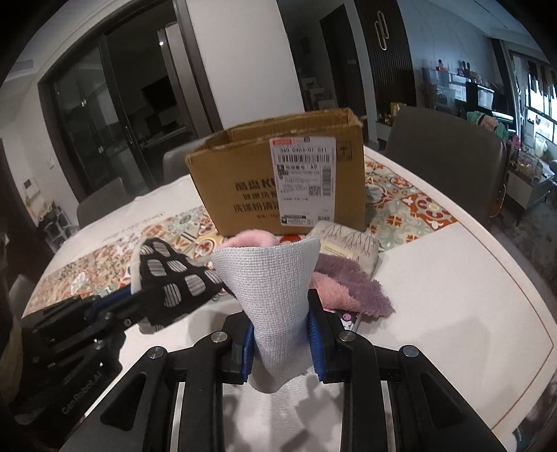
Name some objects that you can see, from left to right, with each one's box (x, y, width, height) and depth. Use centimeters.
1. grey chair: [163, 137, 44, 47]; 70.6 cm
2. brown cardboard box: [186, 108, 180, 128]; 26.0 cm
3. purple pink fuzzy cloth: [311, 253, 83, 64]; 19.3 cm

